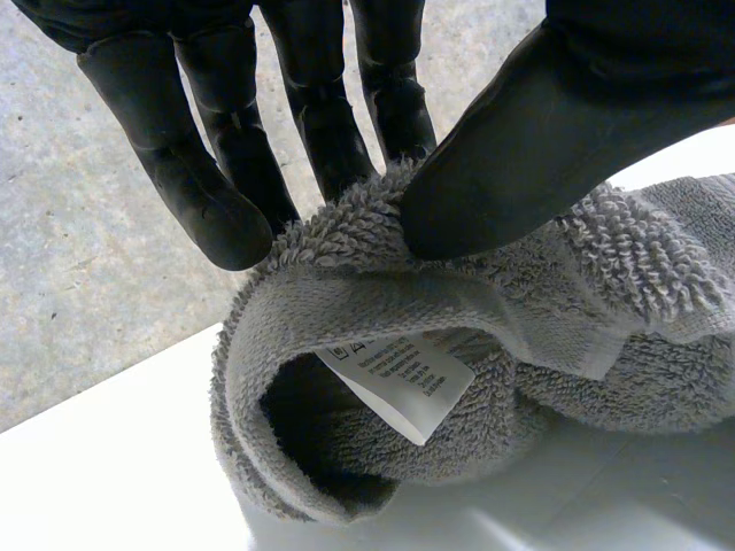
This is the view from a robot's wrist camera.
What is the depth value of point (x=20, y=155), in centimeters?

50.7 cm

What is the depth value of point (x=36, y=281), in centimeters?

52.4 cm

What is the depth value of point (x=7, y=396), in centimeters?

51.9 cm

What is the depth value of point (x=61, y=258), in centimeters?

53.4 cm

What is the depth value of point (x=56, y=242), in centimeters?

53.1 cm

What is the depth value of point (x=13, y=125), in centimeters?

50.2 cm

